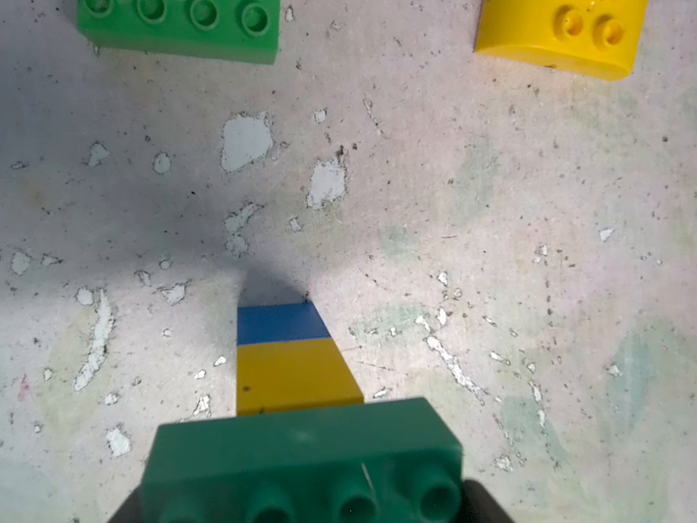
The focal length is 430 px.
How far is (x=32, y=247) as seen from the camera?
150 mm

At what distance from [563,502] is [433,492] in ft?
0.602

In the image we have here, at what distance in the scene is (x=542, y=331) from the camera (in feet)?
0.675

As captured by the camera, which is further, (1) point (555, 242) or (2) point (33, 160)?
(1) point (555, 242)

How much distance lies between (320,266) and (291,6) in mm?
92

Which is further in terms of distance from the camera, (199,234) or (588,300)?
(588,300)

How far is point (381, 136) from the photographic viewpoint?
0.170 meters

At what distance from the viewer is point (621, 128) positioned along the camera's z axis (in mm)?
192

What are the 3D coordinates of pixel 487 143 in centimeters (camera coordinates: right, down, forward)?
(5.5, -4.5, 18.0)

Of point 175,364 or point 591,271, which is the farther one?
point 591,271

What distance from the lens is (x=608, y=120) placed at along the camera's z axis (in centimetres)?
19.0

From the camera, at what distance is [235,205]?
0.536 feet

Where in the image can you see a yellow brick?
(295,375)

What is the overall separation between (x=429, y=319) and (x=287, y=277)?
6.4 centimetres

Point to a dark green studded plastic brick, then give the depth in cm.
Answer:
(298,452), 8.0 cm

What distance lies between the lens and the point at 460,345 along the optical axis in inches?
7.81

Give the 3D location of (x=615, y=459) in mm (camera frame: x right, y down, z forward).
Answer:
(129, 90, 231)

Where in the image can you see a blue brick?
(280, 322)

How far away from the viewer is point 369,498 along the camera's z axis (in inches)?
3.08
